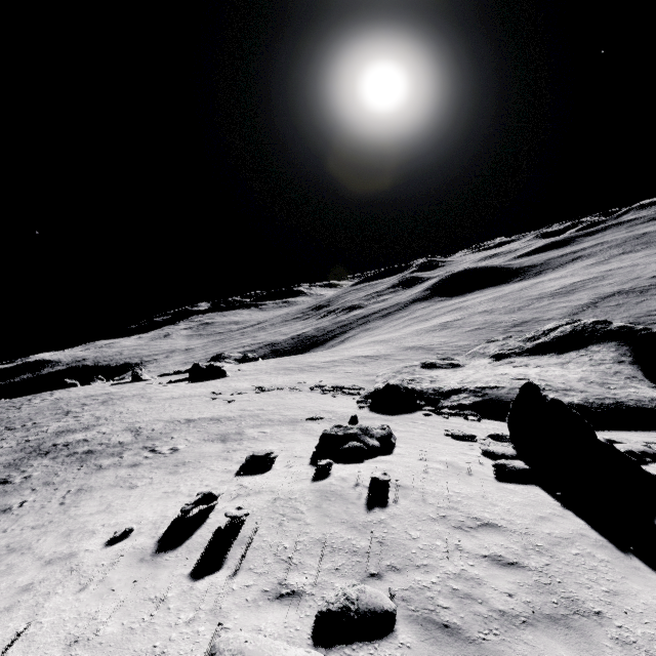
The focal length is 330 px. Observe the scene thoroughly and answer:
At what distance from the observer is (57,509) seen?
11969 mm

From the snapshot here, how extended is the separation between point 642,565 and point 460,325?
70872 millimetres

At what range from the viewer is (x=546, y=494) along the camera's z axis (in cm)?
837

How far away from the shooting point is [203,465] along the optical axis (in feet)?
44.8

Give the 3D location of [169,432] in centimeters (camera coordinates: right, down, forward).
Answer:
(-984, 647, 2039)

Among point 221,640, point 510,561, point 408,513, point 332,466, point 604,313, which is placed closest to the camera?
point 221,640

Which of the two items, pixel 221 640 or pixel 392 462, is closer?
pixel 221 640

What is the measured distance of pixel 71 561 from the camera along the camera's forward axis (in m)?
7.16

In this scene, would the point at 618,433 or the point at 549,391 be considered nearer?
the point at 618,433

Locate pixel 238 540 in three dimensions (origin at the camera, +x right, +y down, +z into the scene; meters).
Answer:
(-1.91, 4.52, 6.97)

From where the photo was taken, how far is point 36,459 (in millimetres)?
19766

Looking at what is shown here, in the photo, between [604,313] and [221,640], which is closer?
[221,640]

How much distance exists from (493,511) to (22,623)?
351 inches

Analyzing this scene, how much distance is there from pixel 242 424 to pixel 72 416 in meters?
21.4

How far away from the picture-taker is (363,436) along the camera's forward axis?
39.0 feet

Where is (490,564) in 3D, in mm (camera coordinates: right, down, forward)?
(2852, 4147, 5758)

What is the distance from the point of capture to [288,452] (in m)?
13.0

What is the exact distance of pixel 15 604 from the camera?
19.7 feet

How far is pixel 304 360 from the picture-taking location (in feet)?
204

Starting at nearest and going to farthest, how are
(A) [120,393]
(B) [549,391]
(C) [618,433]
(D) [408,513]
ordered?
(D) [408,513]
(C) [618,433]
(B) [549,391]
(A) [120,393]

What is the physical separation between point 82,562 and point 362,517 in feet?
19.8

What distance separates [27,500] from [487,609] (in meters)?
17.6

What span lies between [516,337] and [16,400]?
75276mm
